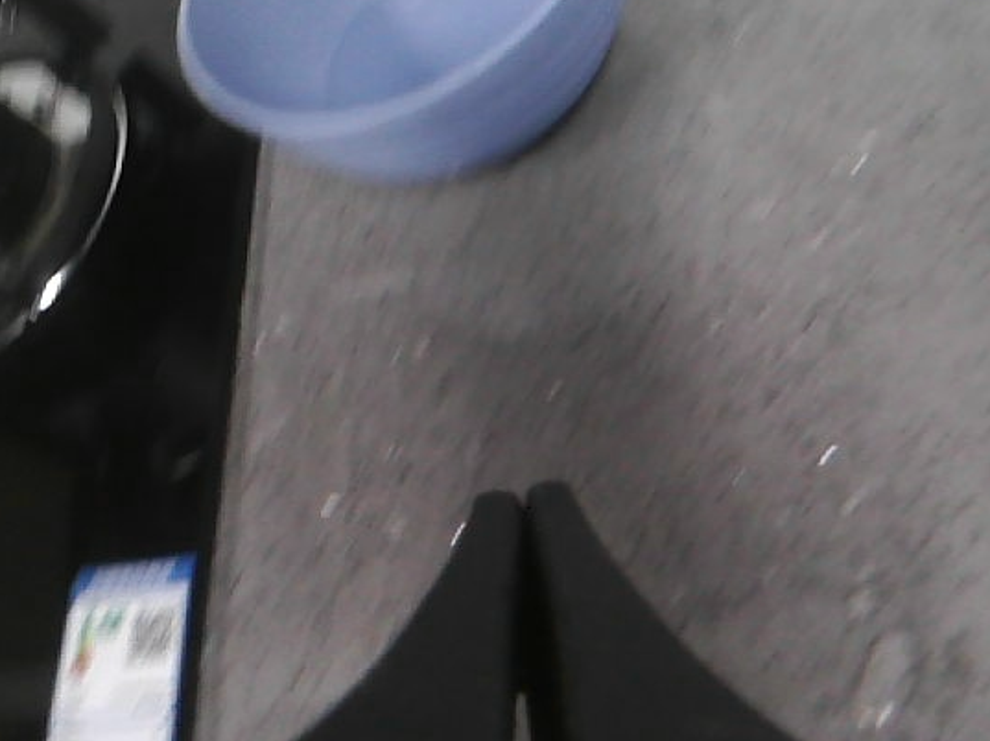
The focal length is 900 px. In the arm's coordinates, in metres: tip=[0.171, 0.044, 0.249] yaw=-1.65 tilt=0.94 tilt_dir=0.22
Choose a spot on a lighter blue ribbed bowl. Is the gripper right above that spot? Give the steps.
Lighter blue ribbed bowl: pixel (400, 34)
Where the gripper would land: (728, 675)
Gap right in the picture ≈ -0.090 m
Gap up in the picture ≈ 0.235 m
Picture right, in the arm's axes = (cos(yaw), sin(yaw)) = (cos(-1.65), sin(-1.65)) = (-0.079, -0.997)
Picture up, in the arm's axes = (-sin(yaw), cos(yaw)) = (0.997, -0.079)
Move = gap right · picture right + gap up · picture up = -0.090 · (-0.079, -0.997) + 0.235 · (0.997, -0.079) = (0.241, 0.071) m
Target = tip + move = (0.171, 0.044) + (0.241, 0.071) = (0.412, 0.115) m
Distance to move = √(0.241² + 0.071²) = 0.251 m
Lined up (within 0.02 m)? 0.251 ≥ 0.02, so no
